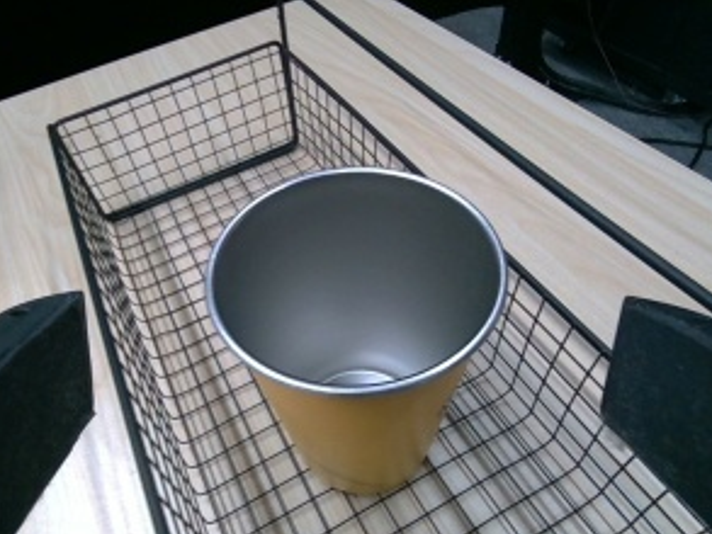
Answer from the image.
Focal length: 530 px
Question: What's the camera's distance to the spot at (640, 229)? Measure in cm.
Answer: about 31.7 cm

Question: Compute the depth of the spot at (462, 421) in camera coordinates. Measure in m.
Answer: about 0.242 m

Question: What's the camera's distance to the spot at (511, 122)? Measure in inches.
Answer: about 15.2 in

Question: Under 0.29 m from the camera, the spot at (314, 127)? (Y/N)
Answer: N

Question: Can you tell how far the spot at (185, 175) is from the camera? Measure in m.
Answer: about 0.365 m

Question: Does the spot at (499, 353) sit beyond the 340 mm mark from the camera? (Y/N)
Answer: N

